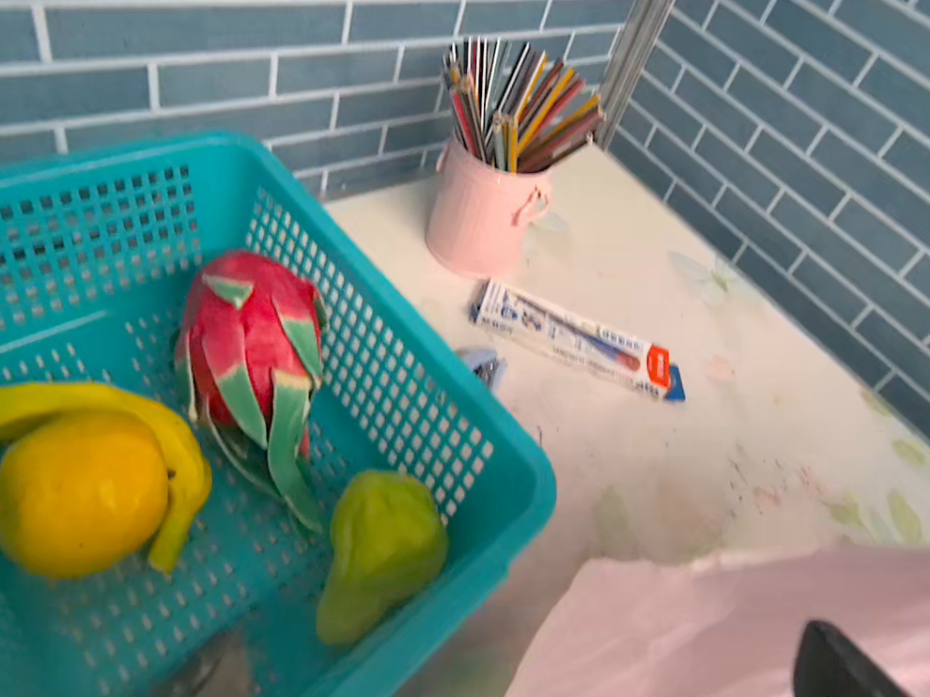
Numbering them 1 and 2 from the left in this photo, which gets number 1, the banana at (32,402) or the dragon fruit at (249,354)? the banana
Placing a thin print of this photo face down on a lightbox and looking down through the paper, which side would the banana at (32,402) appear on: left or right? right
If the yellow round fruit at (80,494) swapped spots with whatever lies at the centre of the frame, would the centre item head right or left? left
With a left-right mirroring error, which side of the gripper would the green fruit at (379,547) show up on in the camera image, left or right? right
Moving from the green fruit at (379,547) to the yellow round fruit at (80,494), does the horizontal pixel coordinate increase? no
